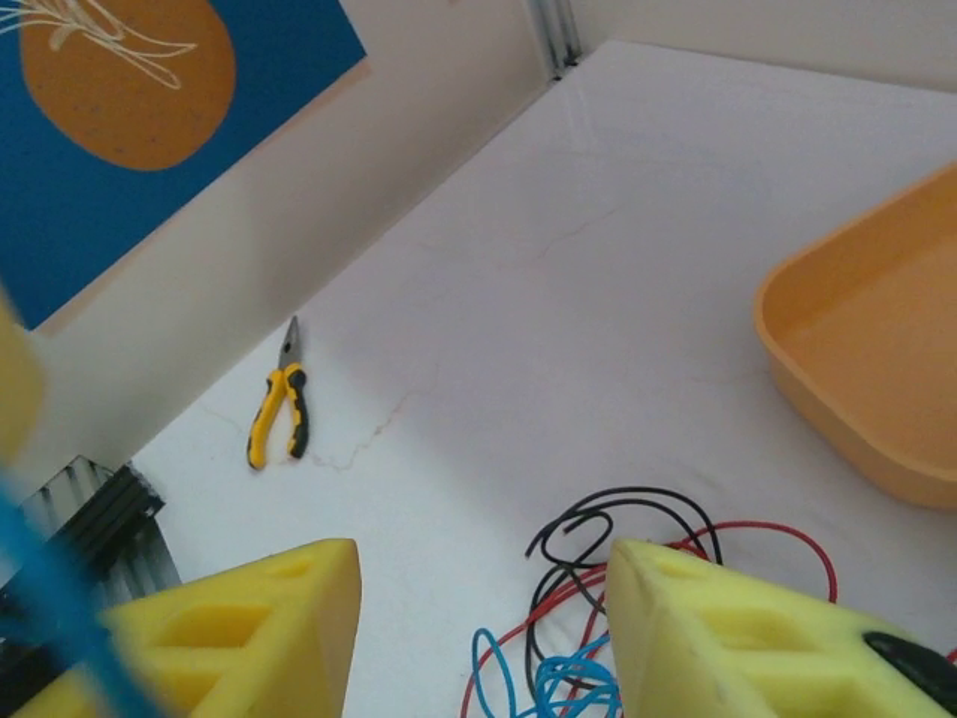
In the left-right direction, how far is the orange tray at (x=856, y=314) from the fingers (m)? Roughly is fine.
0.25 to the right
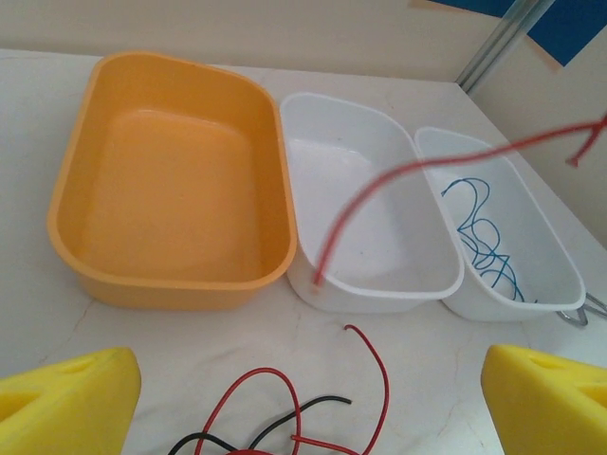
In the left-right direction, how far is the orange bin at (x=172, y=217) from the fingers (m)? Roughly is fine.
0.12 to the left
